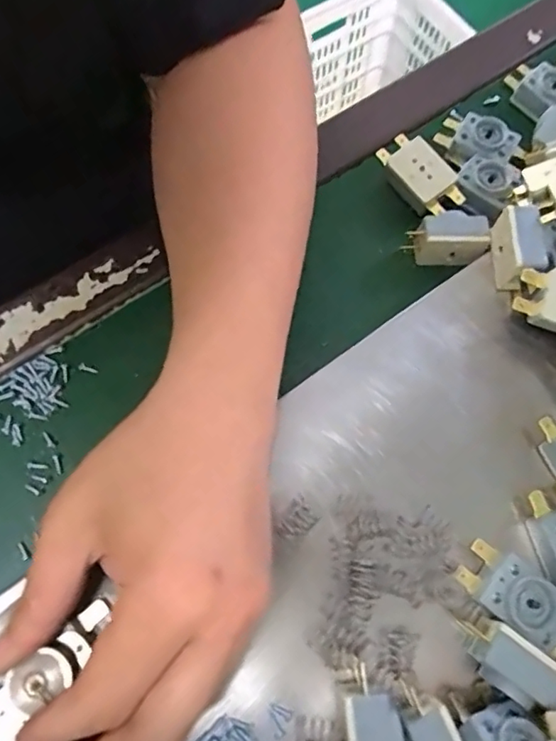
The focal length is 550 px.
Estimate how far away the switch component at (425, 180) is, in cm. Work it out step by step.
Edge pixels: (398, 135), (460, 206)
True size ~ 5.6 cm
Size in pixels = sqrt((460 - 398)**2 + (206 - 135)**2) = 94 px
Depth = focal length * true size / size in pixels = 550 * 5.6 / 94 = 32.8 cm
